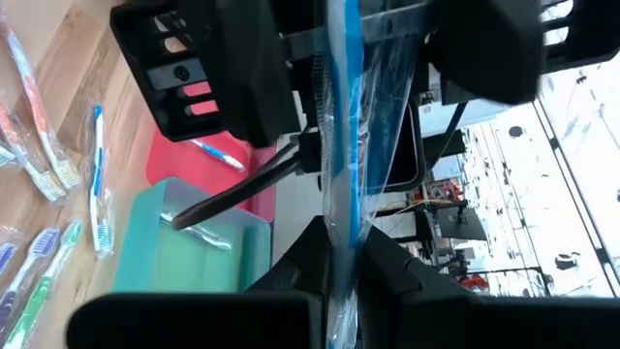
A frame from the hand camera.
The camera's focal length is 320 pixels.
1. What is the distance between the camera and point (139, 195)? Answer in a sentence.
Point (139, 195) lies at roughly 42.3 centimetres from the camera.
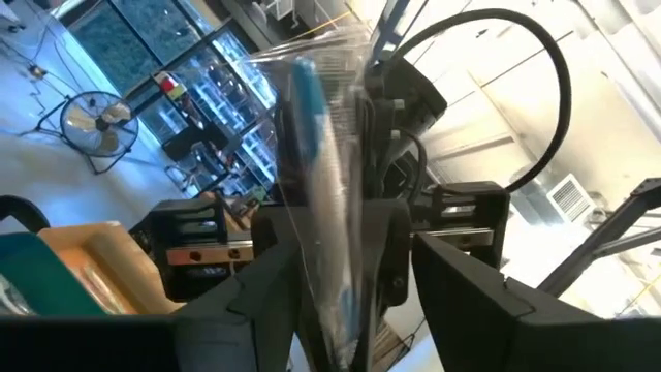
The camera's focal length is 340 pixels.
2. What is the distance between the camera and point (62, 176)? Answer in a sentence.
Point (62, 176) lies at roughly 240.8 centimetres from the camera.
